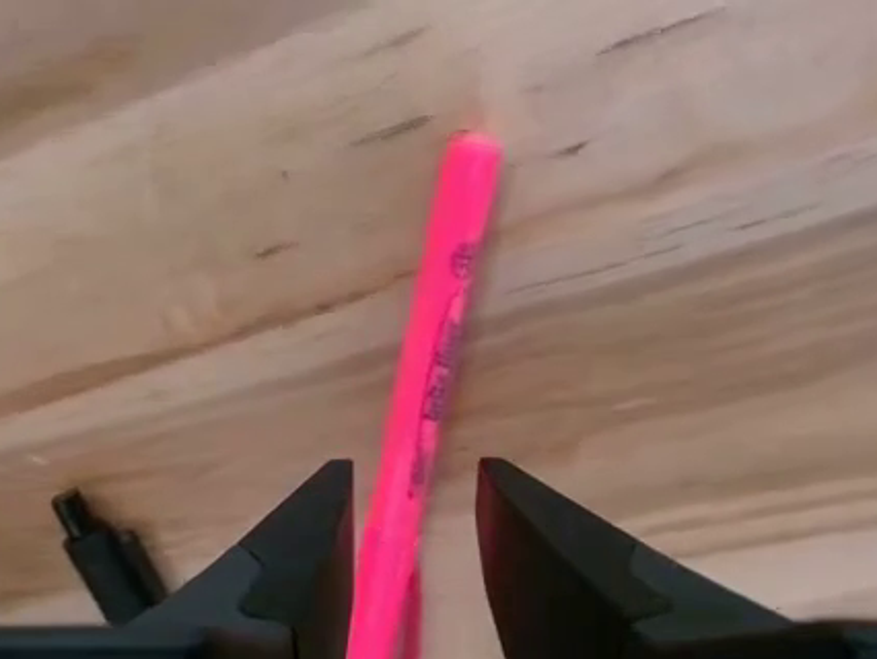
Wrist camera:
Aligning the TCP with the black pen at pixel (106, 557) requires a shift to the left.
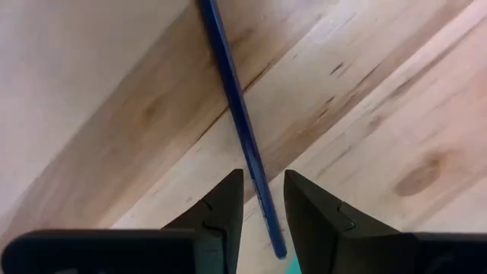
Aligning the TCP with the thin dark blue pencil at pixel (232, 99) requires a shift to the left.
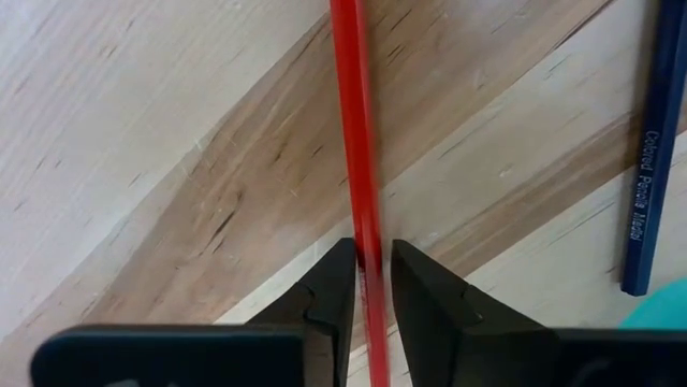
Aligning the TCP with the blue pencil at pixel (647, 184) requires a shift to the right.
